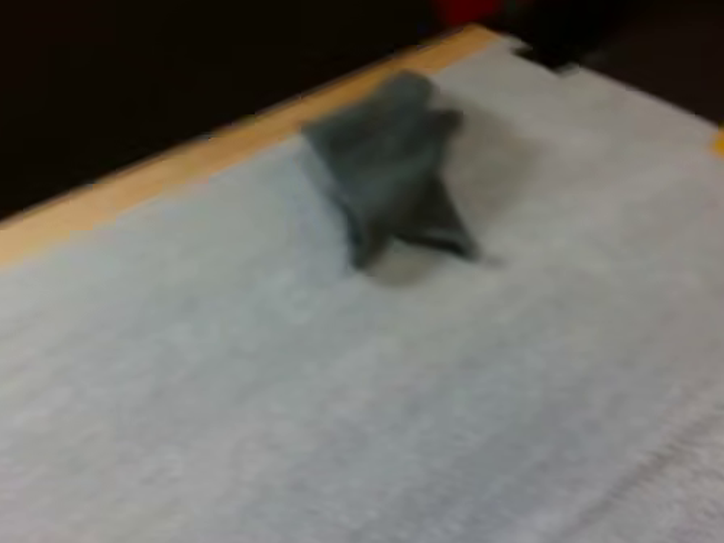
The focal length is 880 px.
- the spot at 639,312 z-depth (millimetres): 540
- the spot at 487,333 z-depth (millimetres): 533
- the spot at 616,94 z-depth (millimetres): 719
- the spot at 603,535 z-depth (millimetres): 428
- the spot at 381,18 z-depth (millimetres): 823
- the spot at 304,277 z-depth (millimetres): 576
